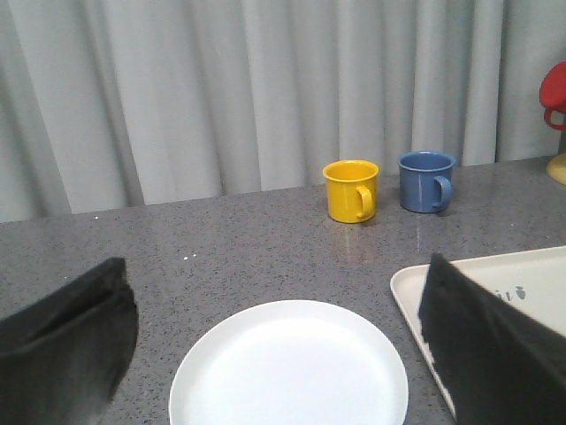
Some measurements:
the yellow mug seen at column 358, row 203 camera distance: 58.5 cm
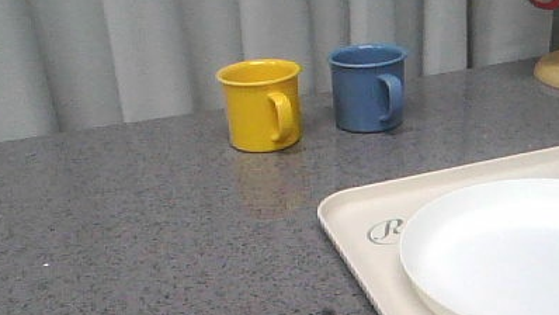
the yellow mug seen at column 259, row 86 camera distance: 59.9 cm
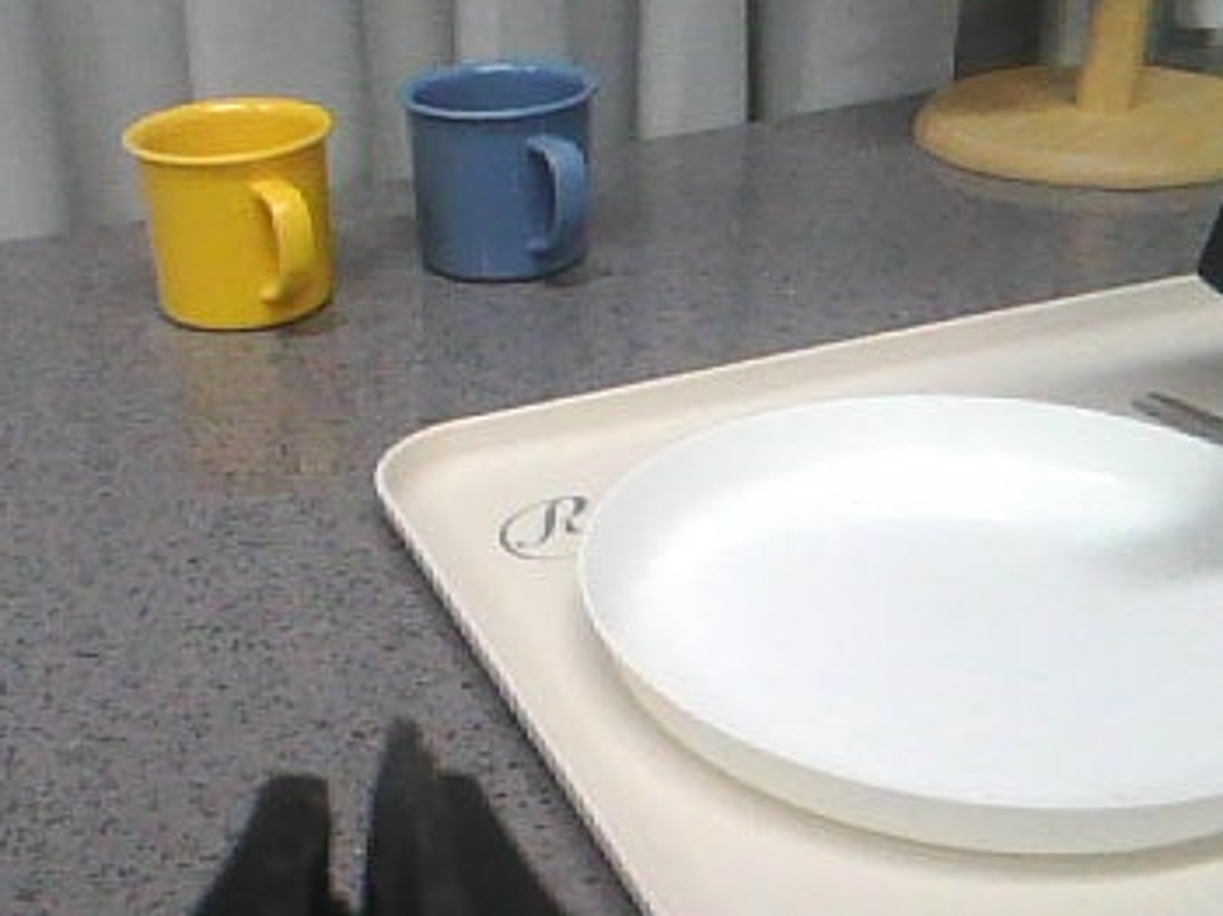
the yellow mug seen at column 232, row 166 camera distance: 59.9 cm
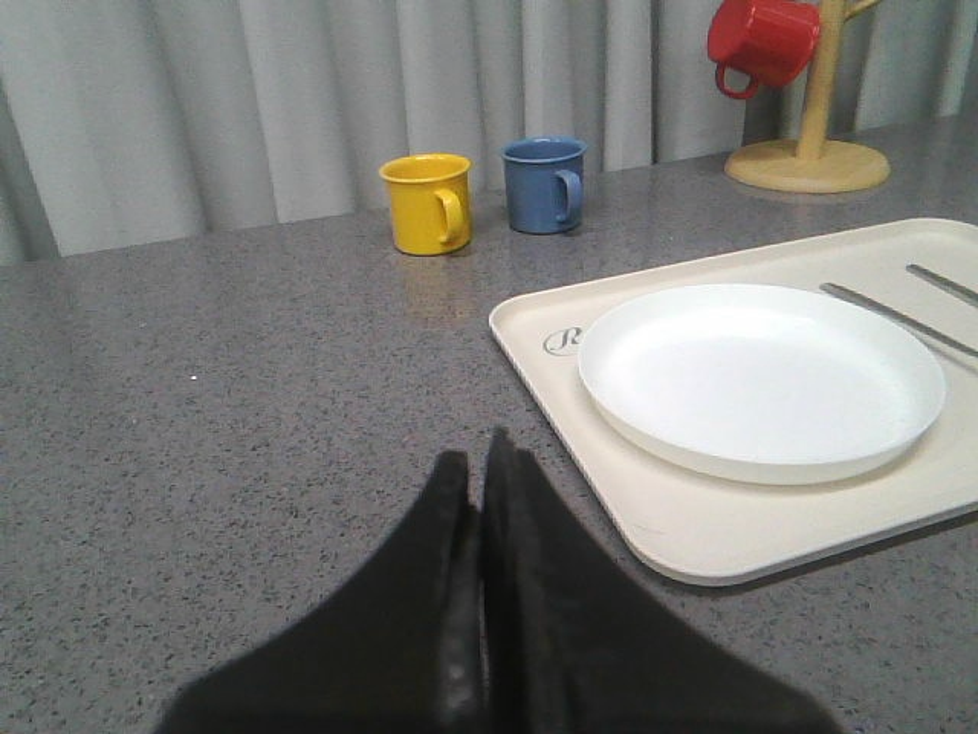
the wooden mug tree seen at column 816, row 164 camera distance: 73.6 cm
